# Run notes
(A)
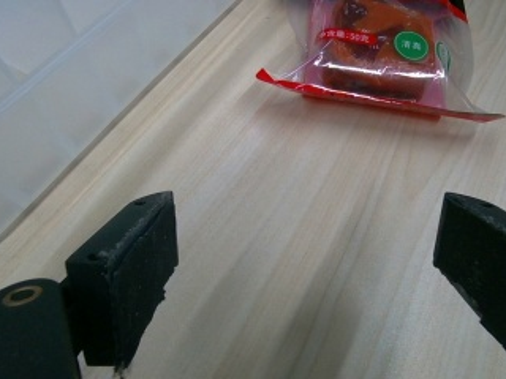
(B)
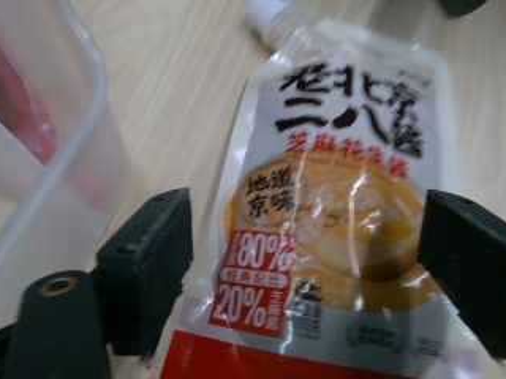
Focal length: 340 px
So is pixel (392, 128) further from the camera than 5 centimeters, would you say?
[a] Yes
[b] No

[a]

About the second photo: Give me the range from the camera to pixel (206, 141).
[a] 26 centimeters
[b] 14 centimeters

[b]

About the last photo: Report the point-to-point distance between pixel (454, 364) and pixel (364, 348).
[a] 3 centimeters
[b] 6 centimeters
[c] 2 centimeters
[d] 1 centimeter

[a]

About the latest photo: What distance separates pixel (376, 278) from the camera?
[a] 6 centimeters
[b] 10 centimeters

[b]

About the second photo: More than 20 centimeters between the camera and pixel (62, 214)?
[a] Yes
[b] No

[b]

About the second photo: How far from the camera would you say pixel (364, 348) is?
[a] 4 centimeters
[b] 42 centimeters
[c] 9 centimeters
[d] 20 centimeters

[c]

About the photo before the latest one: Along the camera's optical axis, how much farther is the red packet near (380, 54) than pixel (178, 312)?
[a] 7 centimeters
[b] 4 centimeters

[b]

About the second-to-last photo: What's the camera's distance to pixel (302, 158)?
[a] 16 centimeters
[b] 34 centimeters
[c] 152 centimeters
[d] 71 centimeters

[a]

